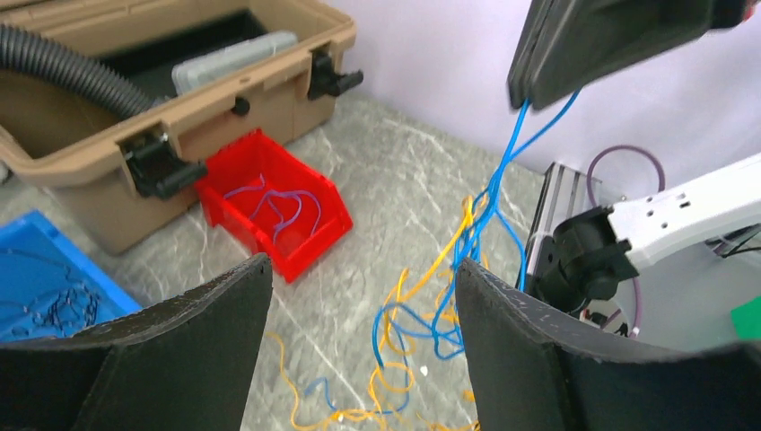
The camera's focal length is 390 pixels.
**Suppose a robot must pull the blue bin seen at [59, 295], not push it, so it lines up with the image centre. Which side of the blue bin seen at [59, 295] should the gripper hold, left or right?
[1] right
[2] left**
1

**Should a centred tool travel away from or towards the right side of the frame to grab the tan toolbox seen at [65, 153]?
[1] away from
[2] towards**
1

